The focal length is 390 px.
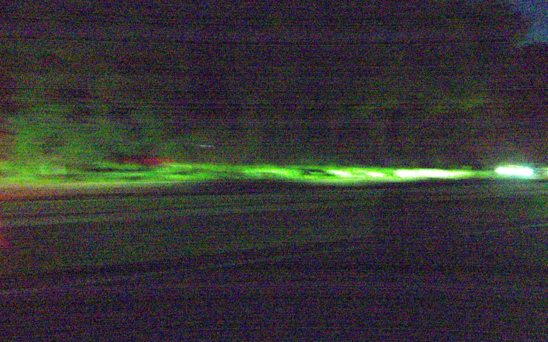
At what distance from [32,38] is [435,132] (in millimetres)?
32426

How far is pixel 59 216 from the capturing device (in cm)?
531

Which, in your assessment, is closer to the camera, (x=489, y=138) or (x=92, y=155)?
(x=92, y=155)

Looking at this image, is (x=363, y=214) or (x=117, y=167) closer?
(x=363, y=214)

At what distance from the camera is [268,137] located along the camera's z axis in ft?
101

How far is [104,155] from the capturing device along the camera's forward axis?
73.3ft

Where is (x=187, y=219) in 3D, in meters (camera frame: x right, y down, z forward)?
(-1.43, 0.78, 6.73)

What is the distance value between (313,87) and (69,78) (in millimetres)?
19860

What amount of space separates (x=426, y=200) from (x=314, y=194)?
8.98ft

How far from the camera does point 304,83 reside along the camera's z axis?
27.8 meters

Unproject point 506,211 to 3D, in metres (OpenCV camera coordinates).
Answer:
(5.51, 0.92, 8.81)

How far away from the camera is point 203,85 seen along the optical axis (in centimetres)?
3897

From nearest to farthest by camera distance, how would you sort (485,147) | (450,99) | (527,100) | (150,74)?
(150,74) < (450,99) < (485,147) < (527,100)

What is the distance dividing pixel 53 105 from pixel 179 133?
787 cm

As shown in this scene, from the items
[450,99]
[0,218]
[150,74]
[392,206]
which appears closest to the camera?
[0,218]

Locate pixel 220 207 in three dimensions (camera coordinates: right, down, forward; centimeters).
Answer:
(-82, 53, 622)

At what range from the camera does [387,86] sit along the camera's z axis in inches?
1036

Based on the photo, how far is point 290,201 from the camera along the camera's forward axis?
6.73 m

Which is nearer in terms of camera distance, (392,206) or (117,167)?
(392,206)

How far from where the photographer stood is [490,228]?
24.8ft

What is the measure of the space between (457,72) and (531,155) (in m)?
20.9

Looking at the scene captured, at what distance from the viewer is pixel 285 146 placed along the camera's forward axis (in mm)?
29971

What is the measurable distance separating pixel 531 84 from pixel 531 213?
146ft
